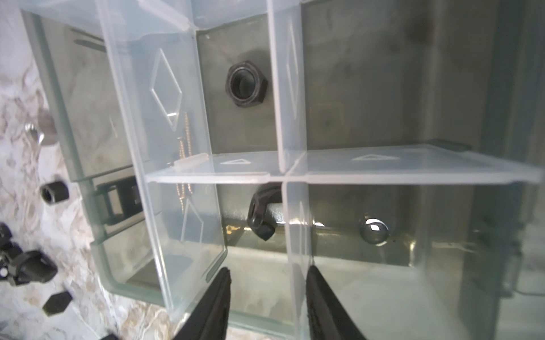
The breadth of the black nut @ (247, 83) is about 2.2 cm.
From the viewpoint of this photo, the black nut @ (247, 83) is 11.6 cm away.
